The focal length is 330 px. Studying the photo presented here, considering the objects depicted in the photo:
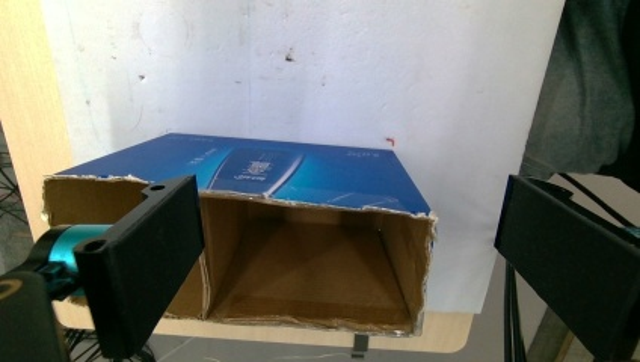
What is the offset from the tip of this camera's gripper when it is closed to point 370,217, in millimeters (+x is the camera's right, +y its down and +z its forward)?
(48, 35, 263)

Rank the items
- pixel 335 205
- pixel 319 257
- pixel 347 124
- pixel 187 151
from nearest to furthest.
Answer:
pixel 335 205 < pixel 187 151 < pixel 319 257 < pixel 347 124

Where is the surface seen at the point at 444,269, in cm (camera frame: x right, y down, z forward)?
(15.2, 10.8, 40.0)

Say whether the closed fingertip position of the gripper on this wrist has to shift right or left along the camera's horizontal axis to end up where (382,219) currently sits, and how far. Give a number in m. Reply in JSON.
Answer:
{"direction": "right", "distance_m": 0.060}

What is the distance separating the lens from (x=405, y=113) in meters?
0.341

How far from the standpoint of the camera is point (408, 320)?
9.51 inches

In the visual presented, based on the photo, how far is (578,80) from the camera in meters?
0.403

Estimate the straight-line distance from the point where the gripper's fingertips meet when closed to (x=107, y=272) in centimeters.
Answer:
7.3

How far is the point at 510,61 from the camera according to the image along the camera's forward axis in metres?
0.323

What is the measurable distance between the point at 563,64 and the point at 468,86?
0.185m

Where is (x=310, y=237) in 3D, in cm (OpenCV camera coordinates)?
(-1.1, 6.0, 34.8)

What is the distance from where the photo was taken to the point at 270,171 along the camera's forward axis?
0.248m

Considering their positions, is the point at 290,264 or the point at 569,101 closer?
the point at 290,264

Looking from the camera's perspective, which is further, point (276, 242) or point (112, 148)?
point (112, 148)

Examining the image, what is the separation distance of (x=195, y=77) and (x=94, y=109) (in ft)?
0.391

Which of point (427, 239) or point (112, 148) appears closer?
point (427, 239)

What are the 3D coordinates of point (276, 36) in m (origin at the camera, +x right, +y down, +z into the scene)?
(-0.043, -0.142, 0.320)

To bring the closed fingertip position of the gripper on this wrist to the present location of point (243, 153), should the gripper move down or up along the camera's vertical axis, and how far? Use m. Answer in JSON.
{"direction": "up", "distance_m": 0.033}

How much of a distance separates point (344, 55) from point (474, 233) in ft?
0.822

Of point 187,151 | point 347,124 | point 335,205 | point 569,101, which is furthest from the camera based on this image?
point 569,101

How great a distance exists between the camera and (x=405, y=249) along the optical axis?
26.8 cm

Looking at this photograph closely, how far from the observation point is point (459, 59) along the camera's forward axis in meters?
0.323

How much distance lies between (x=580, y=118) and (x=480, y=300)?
0.850ft

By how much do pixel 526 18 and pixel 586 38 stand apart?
6.17 inches

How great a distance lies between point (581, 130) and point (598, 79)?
62mm

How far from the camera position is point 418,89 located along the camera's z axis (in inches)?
13.12

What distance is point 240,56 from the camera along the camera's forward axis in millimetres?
328
